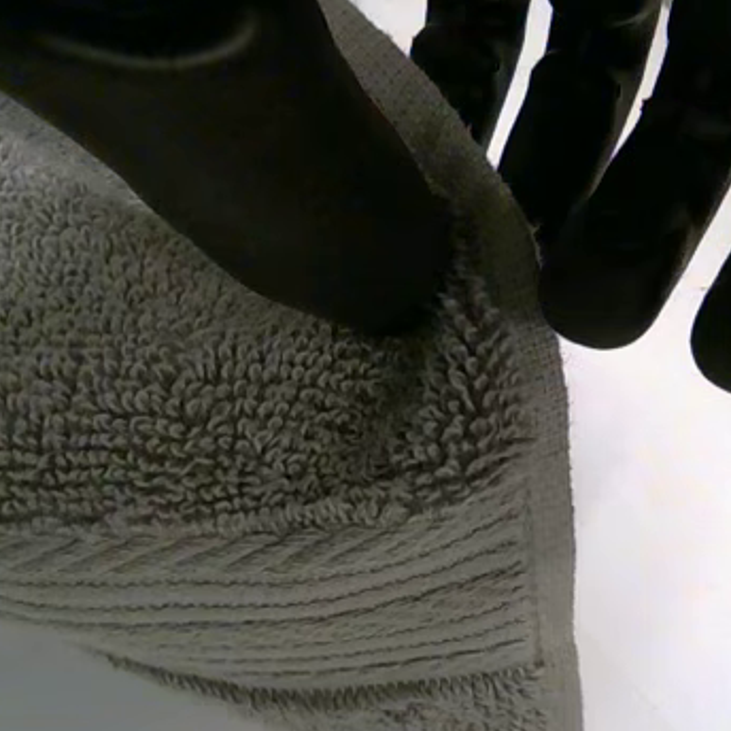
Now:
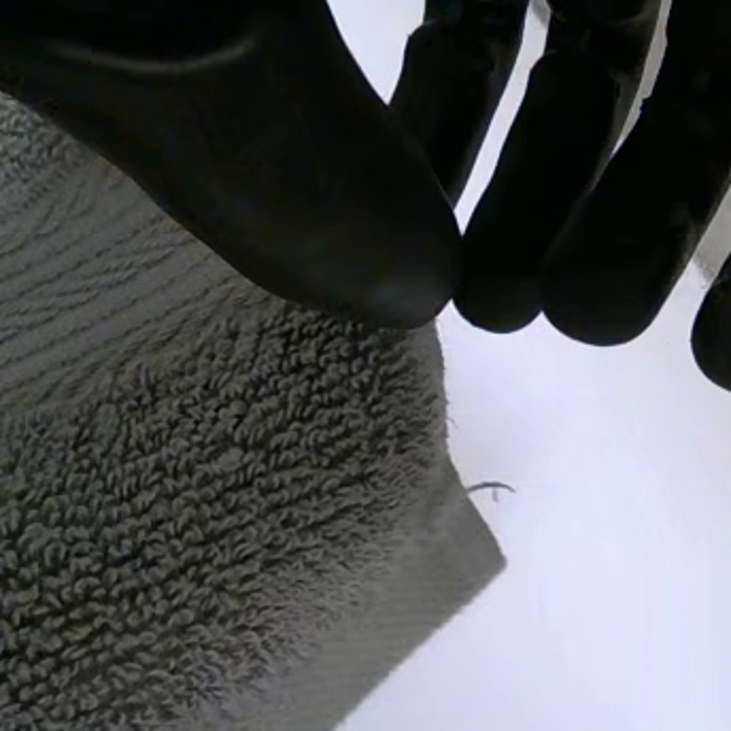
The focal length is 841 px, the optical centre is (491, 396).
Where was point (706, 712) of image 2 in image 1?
out of view
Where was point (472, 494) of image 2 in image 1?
hidden
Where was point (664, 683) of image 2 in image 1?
out of view
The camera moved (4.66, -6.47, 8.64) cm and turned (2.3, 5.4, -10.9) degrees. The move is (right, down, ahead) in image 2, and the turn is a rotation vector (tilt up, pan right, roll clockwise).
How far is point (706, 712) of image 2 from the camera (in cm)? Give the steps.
In image 1: out of view, so can't triangulate
Depth ≈ 35.3 cm
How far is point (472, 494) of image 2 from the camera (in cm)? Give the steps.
In image 1: hidden, so can't triangulate
Depth ≈ 31.5 cm
